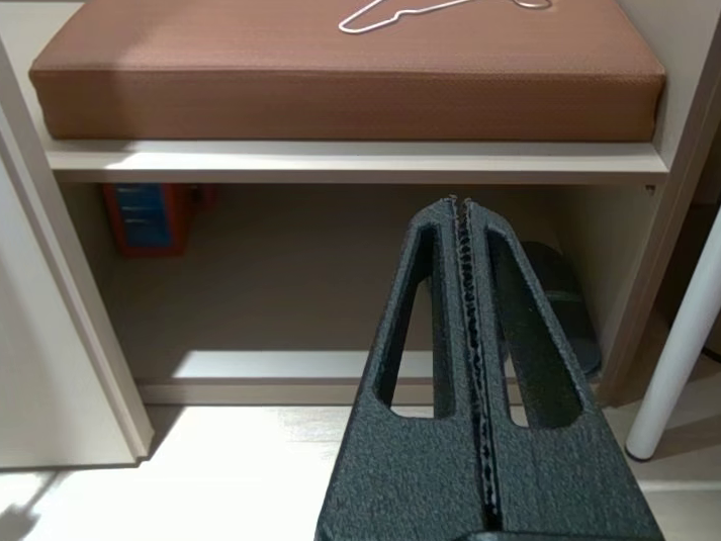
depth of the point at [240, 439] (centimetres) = 93
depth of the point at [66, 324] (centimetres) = 73
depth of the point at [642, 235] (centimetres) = 75
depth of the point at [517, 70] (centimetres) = 67
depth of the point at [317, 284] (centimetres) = 107
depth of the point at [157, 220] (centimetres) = 110
